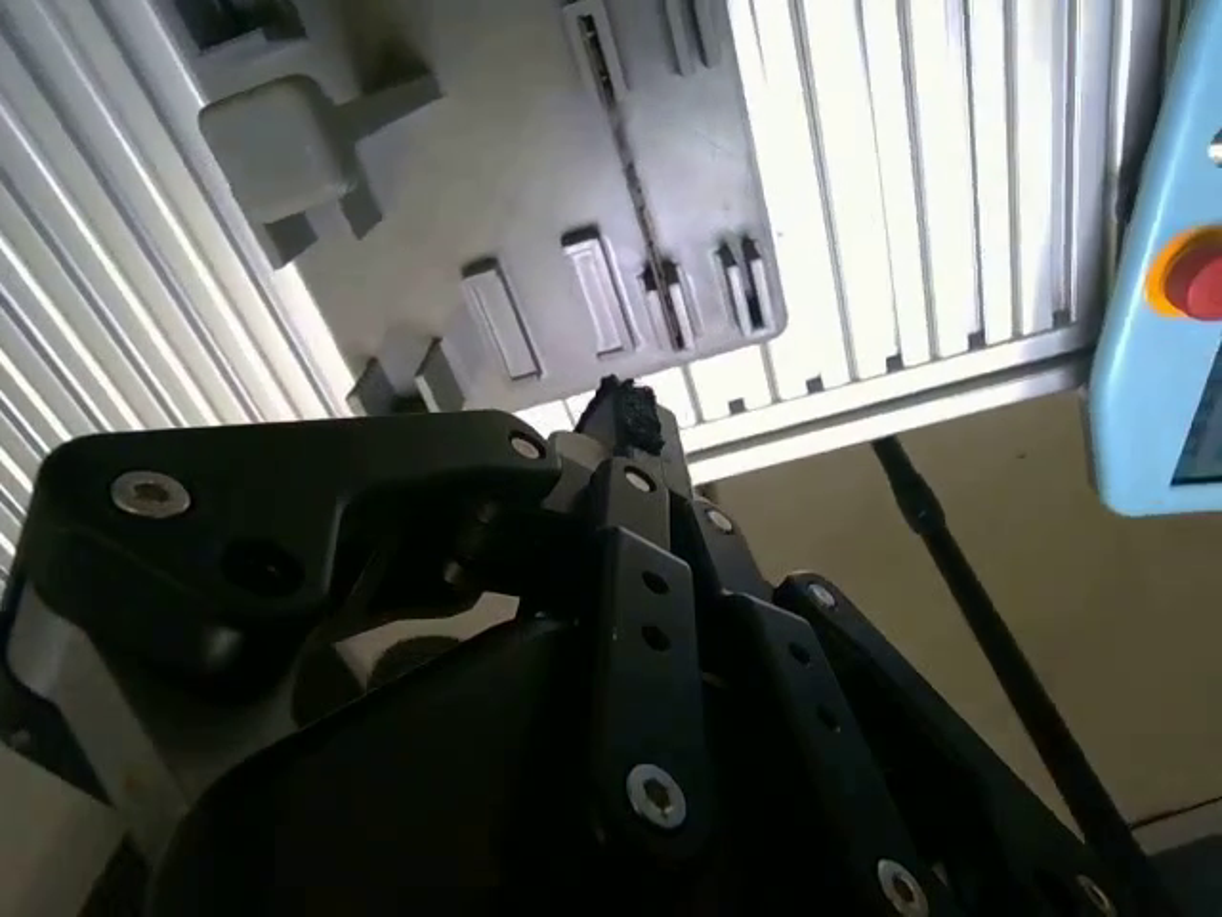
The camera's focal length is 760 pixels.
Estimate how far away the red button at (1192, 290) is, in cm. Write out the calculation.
Real size ~ 2.9 cm
Edge pixels: (1192, 243), (1192, 318)
Apparent size = 318 - 243 = 75 px
Distance from the camera = focal length * real size / apparent size = 760 * 2.9 / 75 = 29.4 cm
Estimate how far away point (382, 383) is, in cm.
36.2
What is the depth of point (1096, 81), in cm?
30.4
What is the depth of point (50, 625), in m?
0.067
